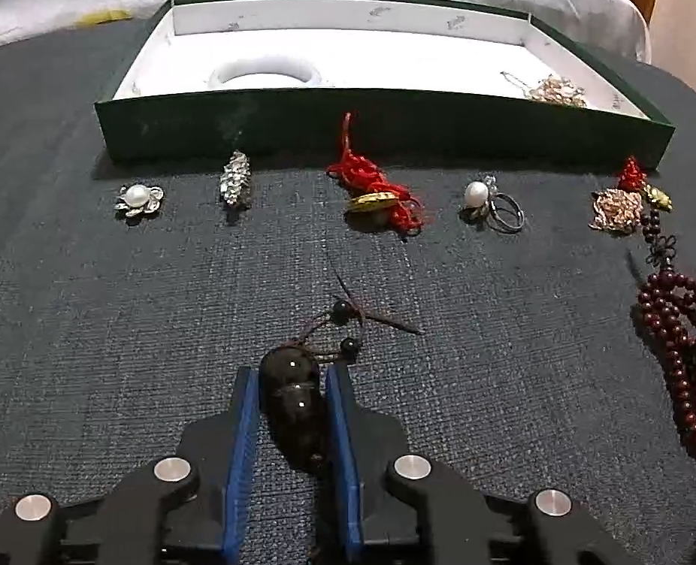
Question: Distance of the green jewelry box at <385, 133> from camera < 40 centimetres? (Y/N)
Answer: Y

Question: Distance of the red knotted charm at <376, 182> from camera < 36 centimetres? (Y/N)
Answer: Y

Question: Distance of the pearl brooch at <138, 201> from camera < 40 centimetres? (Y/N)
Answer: Y

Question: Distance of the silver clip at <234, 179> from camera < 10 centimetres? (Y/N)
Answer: N

